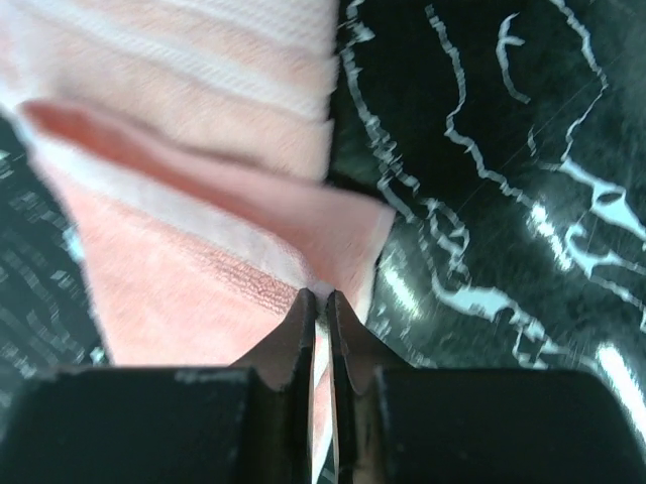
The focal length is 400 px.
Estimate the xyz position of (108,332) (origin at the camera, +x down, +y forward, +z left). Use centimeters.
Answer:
(5.9, 26.9, 15.0)

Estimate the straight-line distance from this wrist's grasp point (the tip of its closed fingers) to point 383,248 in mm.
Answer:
43

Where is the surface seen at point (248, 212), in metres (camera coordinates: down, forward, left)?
(-0.016, 0.183, 0.036)

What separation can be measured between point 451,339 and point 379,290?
1.64 inches

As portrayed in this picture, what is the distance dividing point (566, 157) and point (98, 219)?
0.747ft

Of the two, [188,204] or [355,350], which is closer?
[355,350]

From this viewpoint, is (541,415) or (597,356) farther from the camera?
(597,356)

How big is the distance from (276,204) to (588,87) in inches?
4.86

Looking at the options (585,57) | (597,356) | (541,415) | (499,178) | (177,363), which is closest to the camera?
(541,415)

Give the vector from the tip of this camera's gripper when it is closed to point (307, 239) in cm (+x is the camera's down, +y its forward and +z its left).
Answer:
(-2.3, 3.1, 0.7)

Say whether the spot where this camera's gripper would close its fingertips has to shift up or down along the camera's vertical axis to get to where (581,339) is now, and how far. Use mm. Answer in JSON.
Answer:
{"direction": "down", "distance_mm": 20}

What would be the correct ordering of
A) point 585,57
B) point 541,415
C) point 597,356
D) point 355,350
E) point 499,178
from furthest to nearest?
point 597,356 → point 499,178 → point 585,57 → point 355,350 → point 541,415

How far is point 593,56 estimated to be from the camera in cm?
12.1

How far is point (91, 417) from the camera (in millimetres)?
31

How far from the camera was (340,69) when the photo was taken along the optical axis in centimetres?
14.7

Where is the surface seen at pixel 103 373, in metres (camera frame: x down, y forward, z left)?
(0.011, 0.034, 0.019)

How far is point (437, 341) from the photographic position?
7.53 inches

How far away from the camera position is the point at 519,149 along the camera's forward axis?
14.0 cm

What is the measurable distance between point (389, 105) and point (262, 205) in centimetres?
7.0

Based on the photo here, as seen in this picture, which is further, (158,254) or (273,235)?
(158,254)

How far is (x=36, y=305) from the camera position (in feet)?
0.98

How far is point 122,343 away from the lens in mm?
269

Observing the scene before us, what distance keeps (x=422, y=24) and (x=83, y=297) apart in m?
0.27

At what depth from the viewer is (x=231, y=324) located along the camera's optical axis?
223mm

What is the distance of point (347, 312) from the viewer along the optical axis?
0.12 metres

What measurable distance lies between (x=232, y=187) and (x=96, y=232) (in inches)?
4.11

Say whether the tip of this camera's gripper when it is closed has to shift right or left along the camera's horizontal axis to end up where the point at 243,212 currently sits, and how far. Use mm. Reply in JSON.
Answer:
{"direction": "left", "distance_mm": 37}
